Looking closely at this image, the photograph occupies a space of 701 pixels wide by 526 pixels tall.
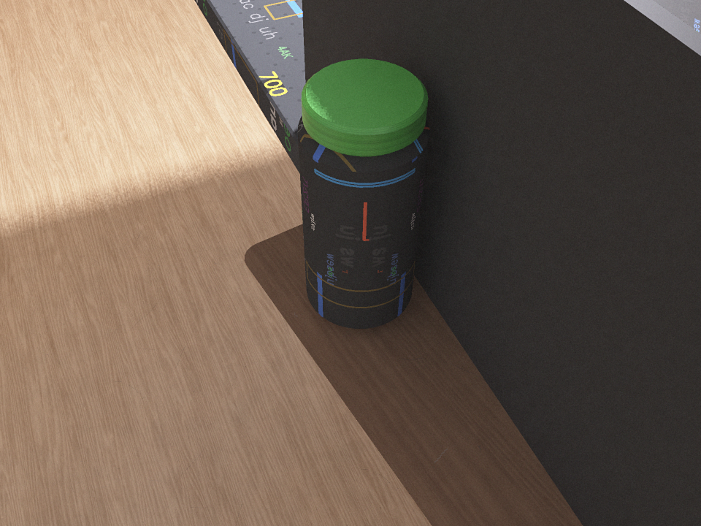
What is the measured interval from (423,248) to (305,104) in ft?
0.409

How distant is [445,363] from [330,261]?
86 millimetres

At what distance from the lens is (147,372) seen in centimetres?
143.7

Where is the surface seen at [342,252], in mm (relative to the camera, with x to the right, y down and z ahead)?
(-4, -5, 354)

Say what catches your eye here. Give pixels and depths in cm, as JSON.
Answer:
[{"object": "jar", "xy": [361, 188], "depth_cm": 32.1}]

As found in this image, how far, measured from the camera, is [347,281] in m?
0.369

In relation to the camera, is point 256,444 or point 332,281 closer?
point 332,281

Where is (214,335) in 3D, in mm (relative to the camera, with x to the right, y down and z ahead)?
(-279, 149, 1498)

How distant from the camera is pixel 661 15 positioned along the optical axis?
20.5 centimetres

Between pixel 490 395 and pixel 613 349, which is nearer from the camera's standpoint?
pixel 613 349

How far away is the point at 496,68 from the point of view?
0.927 ft

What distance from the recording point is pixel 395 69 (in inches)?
13.05

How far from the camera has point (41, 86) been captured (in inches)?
81.65

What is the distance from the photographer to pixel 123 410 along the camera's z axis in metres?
1.379

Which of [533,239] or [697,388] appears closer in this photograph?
[697,388]

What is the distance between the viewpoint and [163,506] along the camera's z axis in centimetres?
125.5

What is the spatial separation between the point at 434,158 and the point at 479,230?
4.5cm

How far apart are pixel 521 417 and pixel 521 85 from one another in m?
0.166
